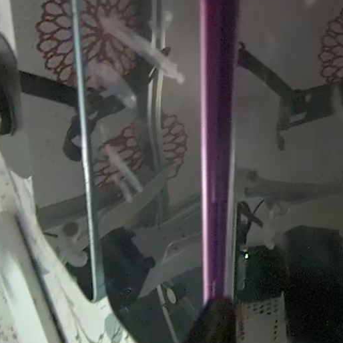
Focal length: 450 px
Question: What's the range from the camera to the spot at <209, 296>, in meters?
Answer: Estimated at 0.144 m.

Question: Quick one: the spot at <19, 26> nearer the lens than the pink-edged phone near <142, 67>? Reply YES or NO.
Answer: NO

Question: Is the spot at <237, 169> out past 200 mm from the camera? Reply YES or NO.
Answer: NO

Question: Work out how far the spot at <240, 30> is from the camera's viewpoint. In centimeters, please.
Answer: I'd say 9.7 cm.

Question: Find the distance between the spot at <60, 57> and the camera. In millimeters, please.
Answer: The camera is 190 mm from the spot at <60, 57>.

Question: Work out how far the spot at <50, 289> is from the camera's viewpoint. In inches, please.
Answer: Around 12.6 in.

